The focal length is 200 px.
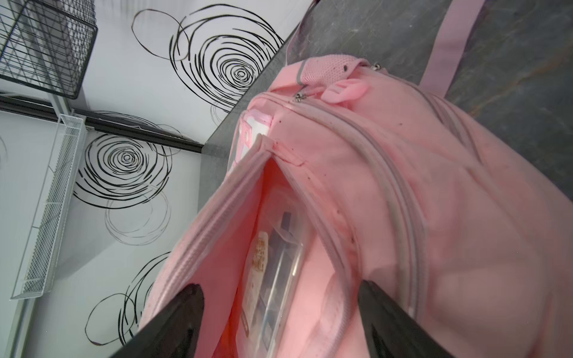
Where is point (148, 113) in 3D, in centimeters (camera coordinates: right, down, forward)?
(-46.7, -21.3, 70.8)

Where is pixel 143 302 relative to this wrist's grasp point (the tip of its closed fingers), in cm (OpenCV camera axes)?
(-44.7, 33.5, 56.2)

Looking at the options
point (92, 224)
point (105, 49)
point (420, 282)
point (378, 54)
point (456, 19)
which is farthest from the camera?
point (92, 224)

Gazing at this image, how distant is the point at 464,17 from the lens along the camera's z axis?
0.582 ft

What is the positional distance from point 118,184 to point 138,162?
9.8 cm

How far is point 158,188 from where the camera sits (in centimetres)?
75.9

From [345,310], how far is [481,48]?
22.1 centimetres

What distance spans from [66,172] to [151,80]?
0.355 meters

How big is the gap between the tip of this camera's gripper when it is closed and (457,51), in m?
0.238

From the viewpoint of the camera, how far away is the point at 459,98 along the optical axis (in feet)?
0.565

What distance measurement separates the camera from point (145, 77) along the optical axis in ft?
1.836

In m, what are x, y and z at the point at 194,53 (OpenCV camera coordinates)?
(-0.213, -0.288, 0.495)

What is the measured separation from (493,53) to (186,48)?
548 millimetres

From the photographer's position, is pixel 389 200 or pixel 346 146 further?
pixel 346 146

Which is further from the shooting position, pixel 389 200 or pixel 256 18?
pixel 256 18

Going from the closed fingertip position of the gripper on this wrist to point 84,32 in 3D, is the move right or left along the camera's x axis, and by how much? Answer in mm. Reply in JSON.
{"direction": "left", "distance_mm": 361}

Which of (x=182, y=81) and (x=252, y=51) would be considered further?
(x=182, y=81)

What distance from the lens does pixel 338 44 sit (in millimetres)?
294

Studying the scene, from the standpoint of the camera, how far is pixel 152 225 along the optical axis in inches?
28.33

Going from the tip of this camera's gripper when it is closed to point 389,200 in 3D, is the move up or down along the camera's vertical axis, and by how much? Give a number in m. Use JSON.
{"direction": "up", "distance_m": 0.040}

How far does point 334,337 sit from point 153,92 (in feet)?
2.419

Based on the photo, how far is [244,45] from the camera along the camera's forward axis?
0.473 meters

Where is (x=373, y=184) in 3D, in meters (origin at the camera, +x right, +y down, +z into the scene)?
(0.049, 0.004, 0.105)

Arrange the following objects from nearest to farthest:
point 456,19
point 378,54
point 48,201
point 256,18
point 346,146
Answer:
point 346,146 < point 456,19 < point 378,54 < point 256,18 < point 48,201

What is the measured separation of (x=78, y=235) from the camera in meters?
0.606

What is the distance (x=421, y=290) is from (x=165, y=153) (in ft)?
2.956

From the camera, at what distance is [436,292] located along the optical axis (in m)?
0.091
